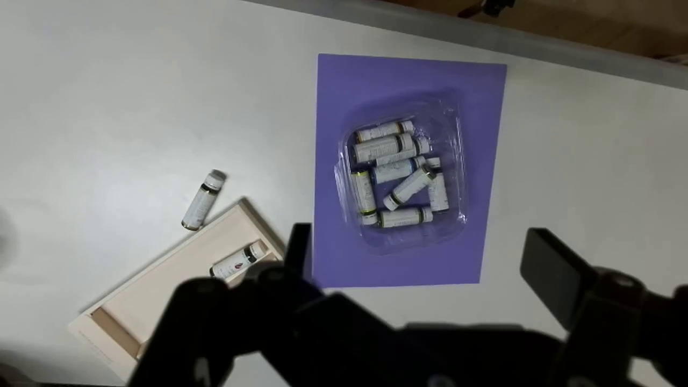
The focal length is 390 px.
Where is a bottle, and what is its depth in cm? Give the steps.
Location: (206, 195)
Opposite edges: (188, 229), (219, 171)
Size in pixels = √((219 − 188)² + (229 − 171)²) = 66 px
Real size ≈ 8.9 cm
Depth = focal length × real size / size in pixels = 390 × 8.9 / 66 = 52.6 cm
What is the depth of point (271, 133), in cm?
52.7
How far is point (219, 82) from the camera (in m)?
0.50
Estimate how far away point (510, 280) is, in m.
0.63
